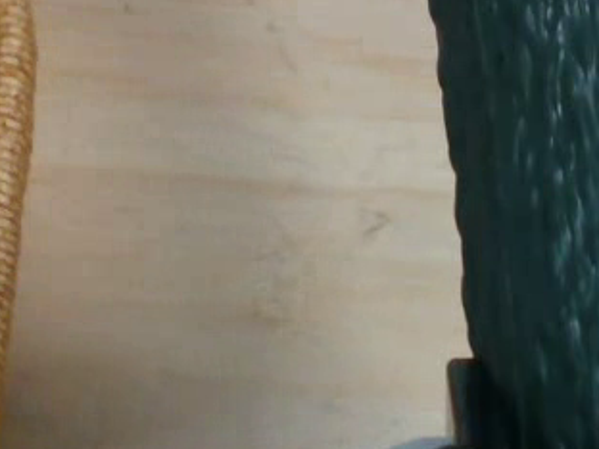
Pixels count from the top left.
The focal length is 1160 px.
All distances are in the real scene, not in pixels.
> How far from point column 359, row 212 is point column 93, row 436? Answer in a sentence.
The real-world distance between point column 93, row 436 and point column 359, row 212 is approximately 0.109 m.
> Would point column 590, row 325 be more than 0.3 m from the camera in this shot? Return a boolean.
false
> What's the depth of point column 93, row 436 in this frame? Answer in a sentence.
Along the camera's viewing axis, point column 93, row 436 is 0.351 m out.
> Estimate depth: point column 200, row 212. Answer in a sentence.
From where the picture was taken, point column 200, row 212 is about 0.376 m away.
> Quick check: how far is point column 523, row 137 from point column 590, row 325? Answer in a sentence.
In the real scene, point column 523, row 137 and point column 590, row 325 are separated by 0.030 m, point to point.
